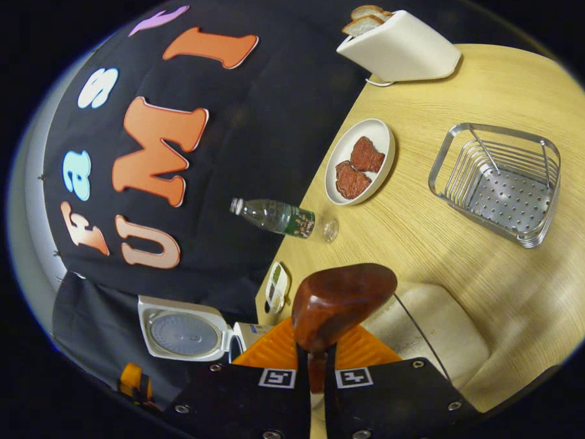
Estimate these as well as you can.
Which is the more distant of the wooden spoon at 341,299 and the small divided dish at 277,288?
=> The small divided dish.
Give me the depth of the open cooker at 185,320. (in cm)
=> Around 44.5cm.
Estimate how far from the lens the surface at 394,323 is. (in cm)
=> Around 20.5cm.
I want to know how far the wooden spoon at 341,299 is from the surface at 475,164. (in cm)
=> Around 25.3cm.
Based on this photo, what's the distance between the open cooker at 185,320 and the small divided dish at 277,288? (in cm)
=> Around 32.6cm.
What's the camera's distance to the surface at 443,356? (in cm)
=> Around 13.0cm.
